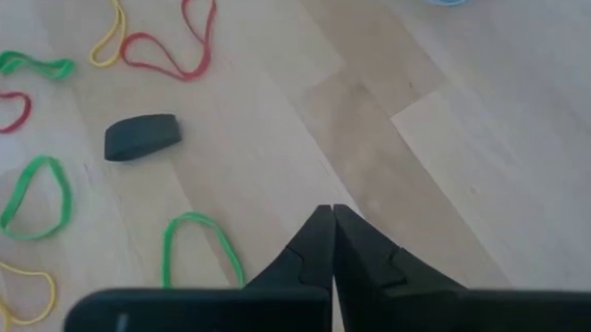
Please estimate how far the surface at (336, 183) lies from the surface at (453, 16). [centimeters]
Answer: Somewhere around 14.3 cm.
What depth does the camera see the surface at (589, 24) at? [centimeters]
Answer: The depth is 21.6 cm.
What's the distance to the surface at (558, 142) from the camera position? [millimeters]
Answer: The depth is 199 mm.
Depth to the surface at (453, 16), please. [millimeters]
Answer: Depth: 233 mm.
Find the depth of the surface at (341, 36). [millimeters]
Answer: It's roughly 242 mm from the lens.
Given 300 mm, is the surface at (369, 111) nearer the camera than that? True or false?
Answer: True
